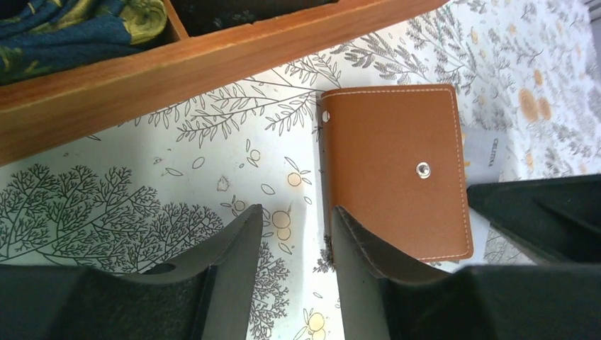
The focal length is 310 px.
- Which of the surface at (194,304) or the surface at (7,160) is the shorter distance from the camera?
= surface at (194,304)
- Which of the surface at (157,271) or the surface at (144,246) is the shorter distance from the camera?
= surface at (157,271)
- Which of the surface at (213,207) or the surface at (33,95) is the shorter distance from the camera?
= surface at (33,95)
